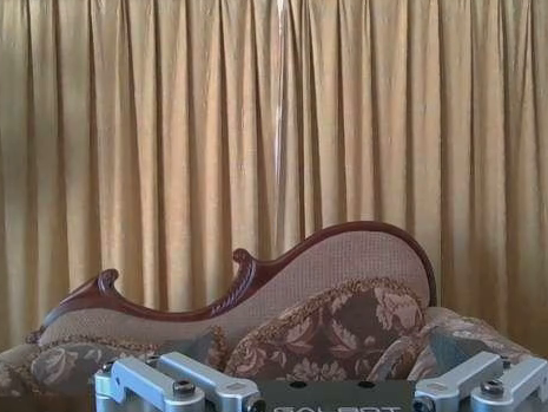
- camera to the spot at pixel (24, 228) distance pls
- 2553mm
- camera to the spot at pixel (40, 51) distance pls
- 2568mm
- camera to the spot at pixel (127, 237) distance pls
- 2513mm
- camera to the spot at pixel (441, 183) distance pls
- 2469mm
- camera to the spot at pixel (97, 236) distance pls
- 2554mm
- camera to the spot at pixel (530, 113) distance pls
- 2494mm
